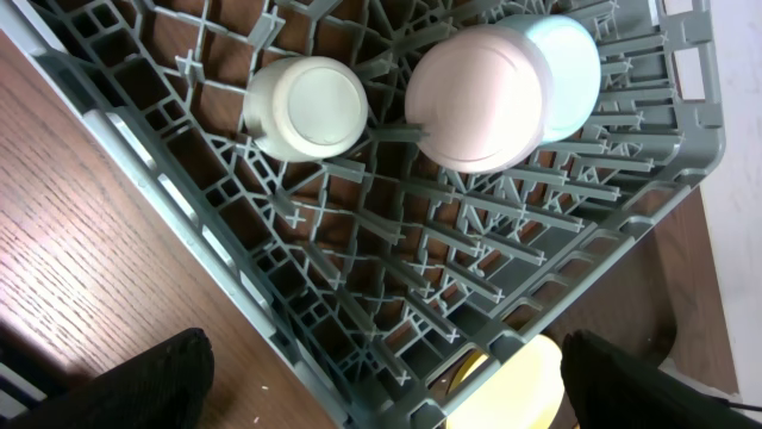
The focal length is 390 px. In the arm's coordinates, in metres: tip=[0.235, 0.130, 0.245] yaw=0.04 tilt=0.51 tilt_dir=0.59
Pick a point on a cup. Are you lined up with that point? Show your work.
Cup: at (305, 100)
Spot straight below the gripper: (251, 202)
Offset right in the image ≈ 0.022 m
Offset up in the image ≈ 0.073 m
Image right, in the arm's axes = (cos(yaw), sin(yaw)) = (cos(0.04), sin(0.04)) = (0.999, 0.040)
Image up, in the arm's axes = (-sin(yaw), cos(yaw)) = (-0.040, 0.999)
Move = offset right × image right + offset up × image up = 0.022 × (0.999, 0.040) + 0.073 × (-0.040, 0.999) = (0.019, 0.074) m
Target = tip + move = (0.235, 0.130) + (0.019, 0.074) = (0.254, 0.204) m
Length of the move = √(0.019² + 0.074²) = 0.076 m
Lined up (within 0.02 m)? 0.076 ≥ 0.02, so no
